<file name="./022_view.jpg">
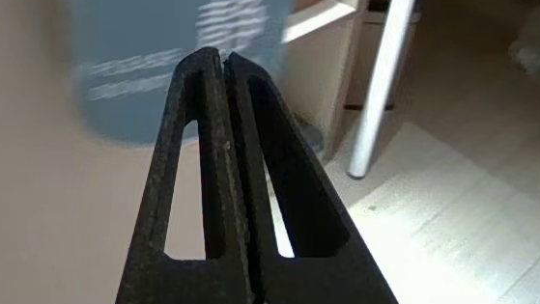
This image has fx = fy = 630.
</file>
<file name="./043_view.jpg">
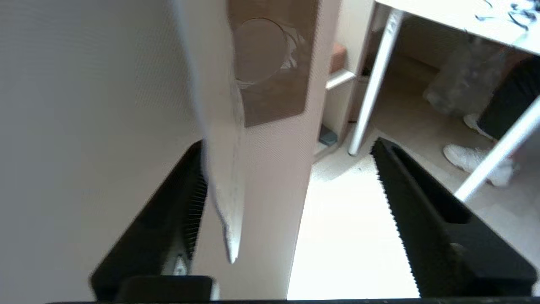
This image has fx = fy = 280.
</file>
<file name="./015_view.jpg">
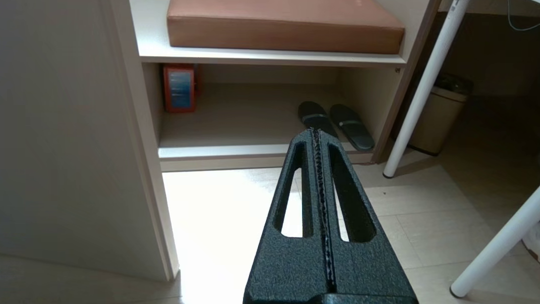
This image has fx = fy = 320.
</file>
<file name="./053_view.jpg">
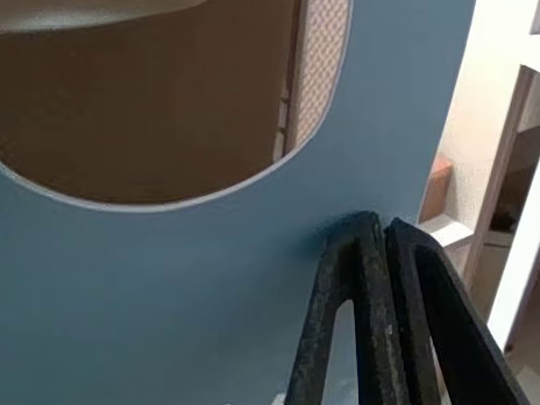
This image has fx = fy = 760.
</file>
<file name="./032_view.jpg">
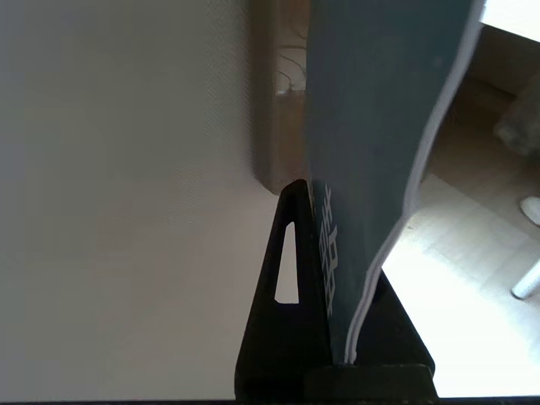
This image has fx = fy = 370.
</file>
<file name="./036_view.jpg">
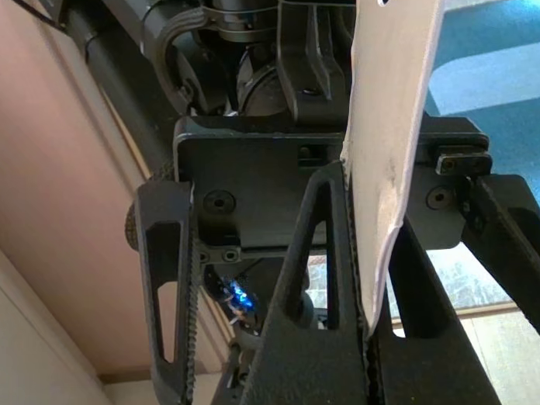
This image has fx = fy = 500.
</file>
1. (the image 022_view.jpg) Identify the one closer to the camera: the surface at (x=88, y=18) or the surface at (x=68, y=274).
The surface at (x=88, y=18).
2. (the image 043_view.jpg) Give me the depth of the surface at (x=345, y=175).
Around 125.2 centimeters.
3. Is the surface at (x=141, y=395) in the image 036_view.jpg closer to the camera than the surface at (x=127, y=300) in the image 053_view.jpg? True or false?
False.
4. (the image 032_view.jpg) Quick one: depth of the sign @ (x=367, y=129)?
Around 7.0 centimeters.
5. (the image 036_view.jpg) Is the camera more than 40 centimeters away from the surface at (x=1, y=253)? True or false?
True.
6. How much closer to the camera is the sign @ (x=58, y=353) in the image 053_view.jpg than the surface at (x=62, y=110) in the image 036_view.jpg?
81.4 centimeters.
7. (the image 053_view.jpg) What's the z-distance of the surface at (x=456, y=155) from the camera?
Around 108.5 centimeters.
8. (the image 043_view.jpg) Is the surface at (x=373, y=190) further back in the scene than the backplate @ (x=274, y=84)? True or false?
True.
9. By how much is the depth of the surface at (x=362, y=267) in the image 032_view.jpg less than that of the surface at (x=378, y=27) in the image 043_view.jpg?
87.9 centimeters.
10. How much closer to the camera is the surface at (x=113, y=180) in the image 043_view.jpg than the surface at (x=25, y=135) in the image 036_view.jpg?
78.1 centimeters.
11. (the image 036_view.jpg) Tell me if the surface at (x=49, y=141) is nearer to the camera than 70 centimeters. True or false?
False.
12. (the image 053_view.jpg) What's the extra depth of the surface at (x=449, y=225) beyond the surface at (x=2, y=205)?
Around 100.7 centimeters.
